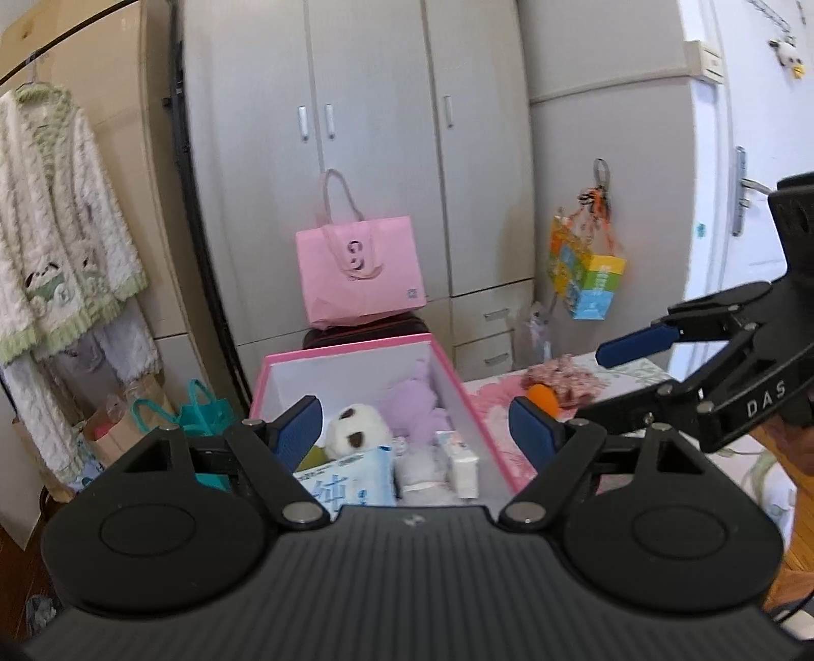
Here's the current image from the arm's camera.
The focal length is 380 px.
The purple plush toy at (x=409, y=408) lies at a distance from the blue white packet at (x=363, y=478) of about 5.1 inches.
